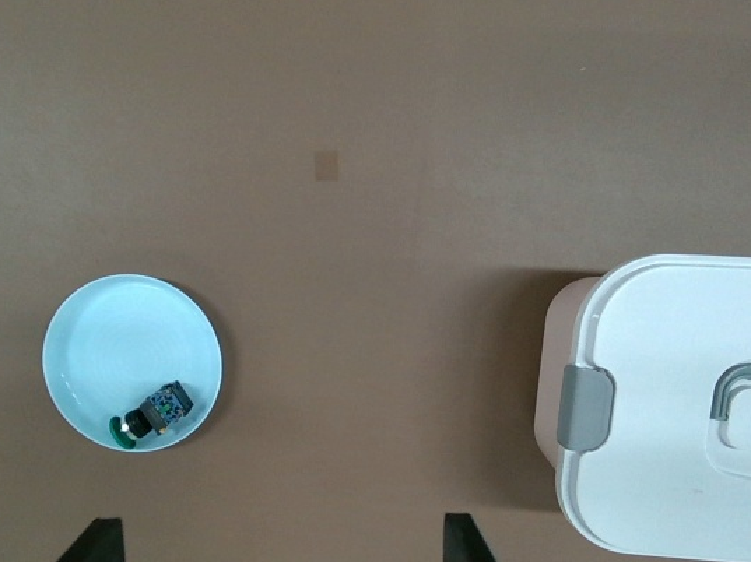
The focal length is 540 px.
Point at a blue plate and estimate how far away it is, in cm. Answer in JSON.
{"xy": [116, 337], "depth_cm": 56.2}
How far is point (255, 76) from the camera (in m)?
0.527
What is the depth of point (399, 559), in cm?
59.0
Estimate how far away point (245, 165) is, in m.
0.538
